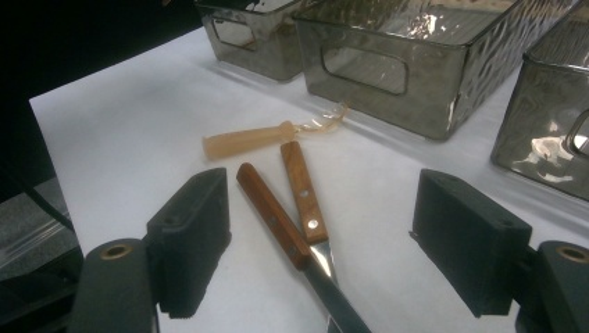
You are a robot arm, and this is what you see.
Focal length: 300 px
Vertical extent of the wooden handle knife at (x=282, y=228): 0.018 meters
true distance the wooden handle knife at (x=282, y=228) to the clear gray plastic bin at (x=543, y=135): 0.158 meters
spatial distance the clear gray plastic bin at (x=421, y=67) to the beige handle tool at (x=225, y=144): 0.163 meters
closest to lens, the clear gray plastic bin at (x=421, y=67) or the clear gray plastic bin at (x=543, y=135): the clear gray plastic bin at (x=543, y=135)
